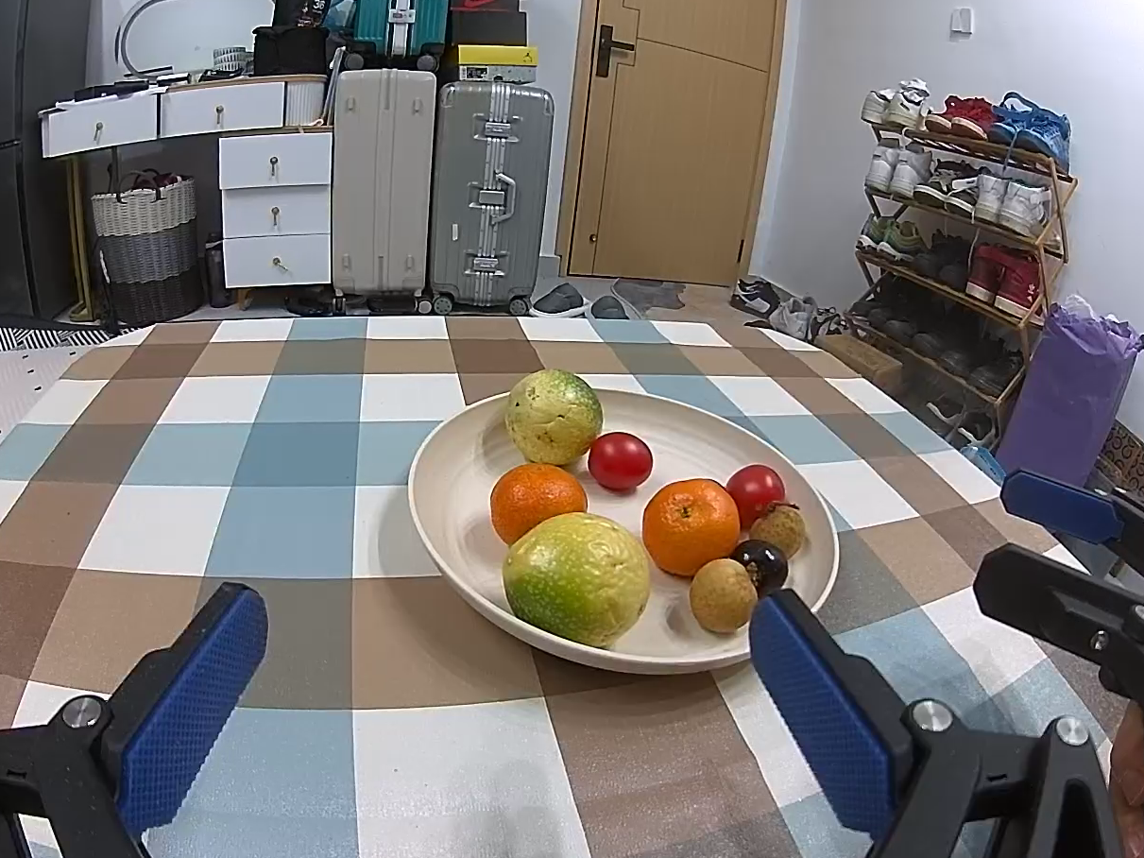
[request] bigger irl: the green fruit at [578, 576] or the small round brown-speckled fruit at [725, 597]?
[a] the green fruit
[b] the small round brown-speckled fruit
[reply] a
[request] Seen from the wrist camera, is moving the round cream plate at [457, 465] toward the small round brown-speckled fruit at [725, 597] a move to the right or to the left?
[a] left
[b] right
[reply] b
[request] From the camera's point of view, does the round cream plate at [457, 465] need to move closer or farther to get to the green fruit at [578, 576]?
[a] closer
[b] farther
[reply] a
